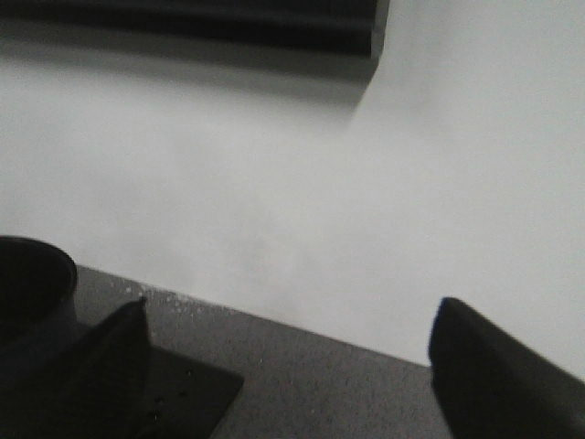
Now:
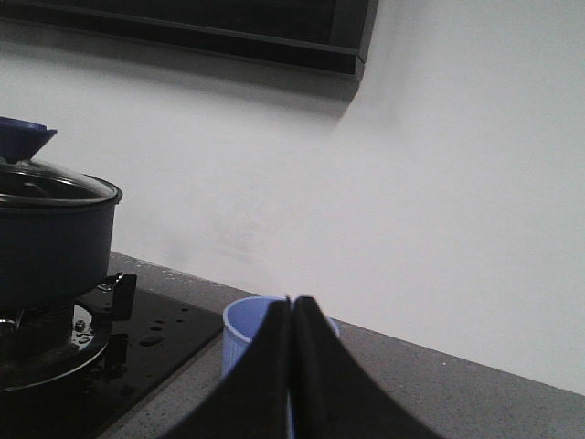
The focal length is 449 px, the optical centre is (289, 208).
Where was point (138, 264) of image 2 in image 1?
[140, 292]
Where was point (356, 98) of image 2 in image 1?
[373, 83]
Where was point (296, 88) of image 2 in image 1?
[294, 73]
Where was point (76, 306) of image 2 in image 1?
hidden
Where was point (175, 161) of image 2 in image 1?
[161, 173]
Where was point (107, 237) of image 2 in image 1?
[64, 340]
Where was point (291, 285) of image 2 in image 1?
[314, 309]
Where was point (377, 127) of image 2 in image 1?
[405, 118]
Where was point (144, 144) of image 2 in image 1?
[122, 155]
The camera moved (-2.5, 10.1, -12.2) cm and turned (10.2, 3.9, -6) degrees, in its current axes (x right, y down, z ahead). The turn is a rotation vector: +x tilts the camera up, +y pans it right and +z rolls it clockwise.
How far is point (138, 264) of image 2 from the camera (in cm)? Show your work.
In image 1: (140, 292)
Lens distortion: small
Without the rotation = (140, 292) rotated by (-10.2, -3.9, 6) degrees = (84, 363)
Disparity in y = 363 - 264 = 99 px
Pixels from centre = 363 - 208 = 155 px
Depth = (focal length * move down - pixels from centre * move ahead) / disparity = (449 * 10.1 - 155 * (-12.2)) / 99 = (4534.9 - (-1891)) / 99 = 6425.9 / 99 = 64.9 cm
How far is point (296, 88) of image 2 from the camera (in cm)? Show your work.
In image 1: (294, 73)
Lens distortion: small
Without the rotation = (294, 73) rotated by (-10.2, -3.9, 6) degrees = (273, 156)
Disparity in y = 156 - 88 = 68 px
Pixels from centre = 156 - 208 = -52 px
Depth = (focal length * move down - pixels from centre * move ahead) / disparity = (449 * 10.1 - (-52) * (-12.2)) / 68 = (4534.9 - 634.4) / 68 = 3900.5 / 68 = 57.4 cm
